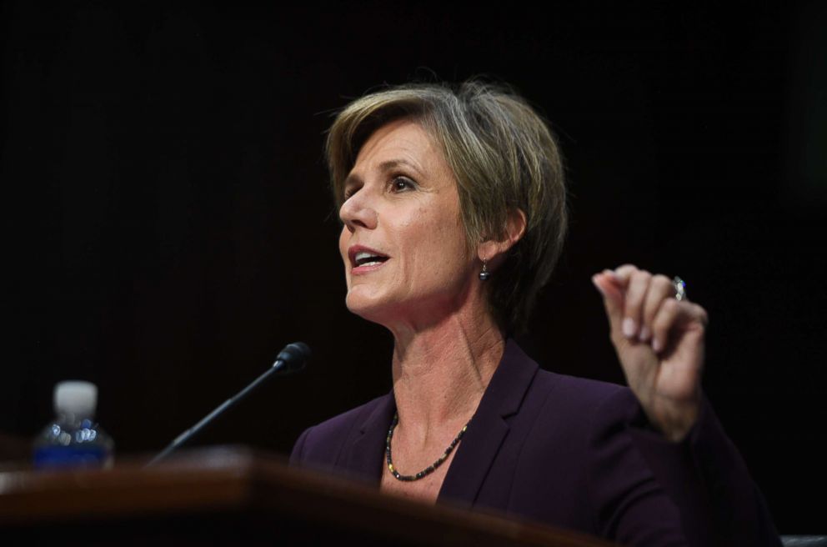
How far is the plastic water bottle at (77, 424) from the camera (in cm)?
248.5
